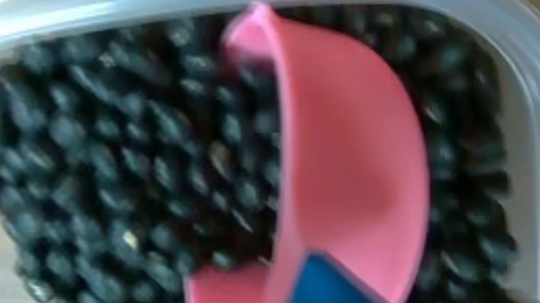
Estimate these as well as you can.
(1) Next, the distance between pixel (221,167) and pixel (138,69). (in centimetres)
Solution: 3.0 centimetres
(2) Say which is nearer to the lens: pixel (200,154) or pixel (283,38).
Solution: Pixel (283,38)
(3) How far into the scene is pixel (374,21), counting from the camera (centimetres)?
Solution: 14.9 centimetres
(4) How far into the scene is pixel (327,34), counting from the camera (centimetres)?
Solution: 14.2 centimetres
